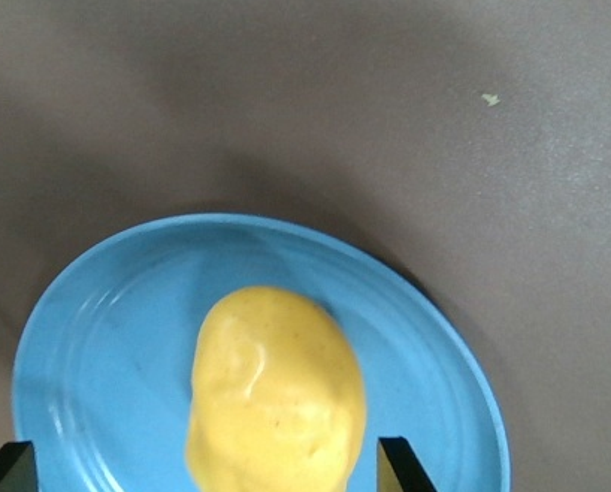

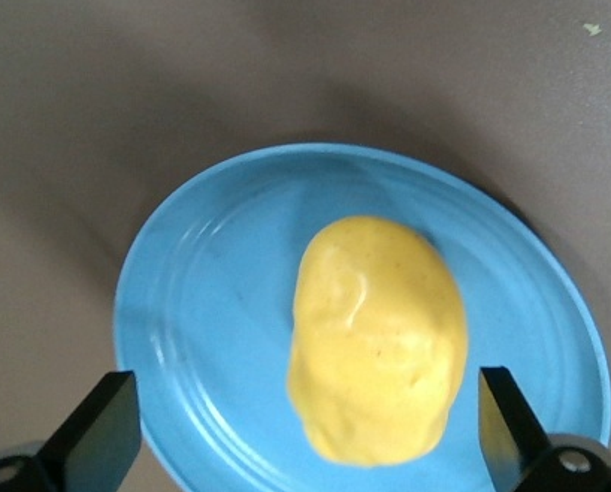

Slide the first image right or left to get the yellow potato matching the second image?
right

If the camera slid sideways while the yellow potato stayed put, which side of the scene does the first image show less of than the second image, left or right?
left

